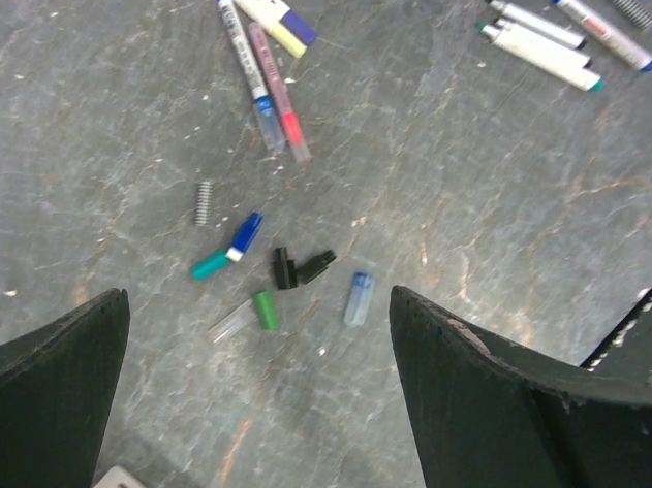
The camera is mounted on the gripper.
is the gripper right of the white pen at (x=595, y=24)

no

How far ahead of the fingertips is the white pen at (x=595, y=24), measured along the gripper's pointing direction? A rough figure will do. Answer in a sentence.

In the gripper's forward direction, the gap from the tips to the white pen at (x=595, y=24) measures 28 centimeters.

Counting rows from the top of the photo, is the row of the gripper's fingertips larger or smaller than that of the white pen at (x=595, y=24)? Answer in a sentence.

The row number is larger for the gripper's fingertips.

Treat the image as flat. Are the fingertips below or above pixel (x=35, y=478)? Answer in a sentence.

The fingertips appear above pixel (x=35, y=478) in the image.

